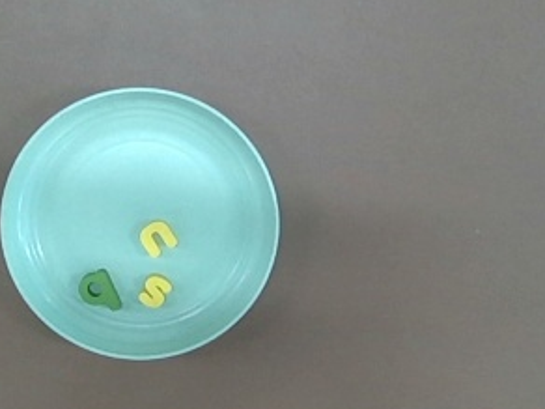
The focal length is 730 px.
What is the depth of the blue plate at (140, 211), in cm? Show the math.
True size ≈ 19.8 cm
Edges: (43, 126), (237, 320)
Size in the image = √((237 − 43)² + (320 − 126)²) = 274 px
Depth = focal length × true size ÷ size in the image = 730 × 19.8 ÷ 274 = 52.8 cm
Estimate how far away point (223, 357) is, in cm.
56.3
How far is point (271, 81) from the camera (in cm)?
53.0
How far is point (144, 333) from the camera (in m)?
0.542
